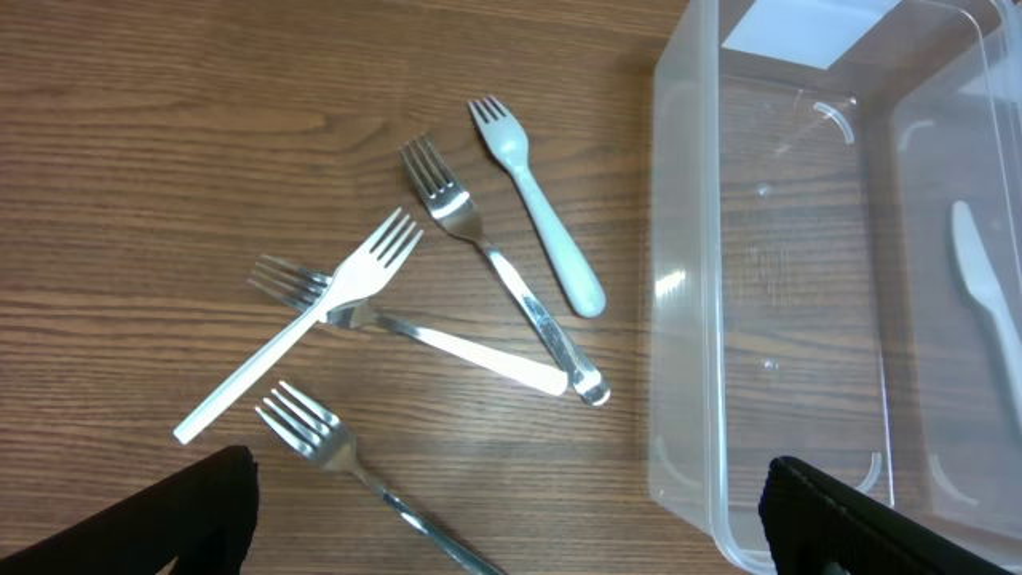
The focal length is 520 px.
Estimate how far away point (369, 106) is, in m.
0.330
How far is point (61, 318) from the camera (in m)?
0.275
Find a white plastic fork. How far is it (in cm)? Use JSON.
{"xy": [502, 130], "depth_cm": 32.8}
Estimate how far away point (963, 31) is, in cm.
31.0
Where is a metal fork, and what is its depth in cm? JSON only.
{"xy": [441, 190], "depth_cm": 31.5}
